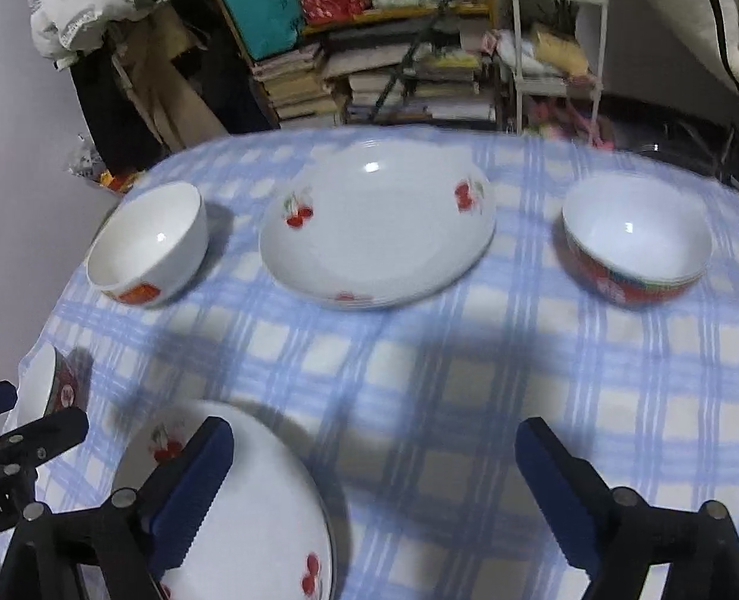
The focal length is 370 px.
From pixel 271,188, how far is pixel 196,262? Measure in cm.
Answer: Roughly 11.7 cm.
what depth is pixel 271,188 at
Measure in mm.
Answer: Roughly 356 mm.
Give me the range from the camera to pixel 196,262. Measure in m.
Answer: Roughly 0.290 m.
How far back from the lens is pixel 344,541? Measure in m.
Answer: Roughly 0.176 m.
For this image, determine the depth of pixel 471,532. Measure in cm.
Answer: Roughly 16.4 cm.
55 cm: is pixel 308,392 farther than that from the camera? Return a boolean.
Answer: False
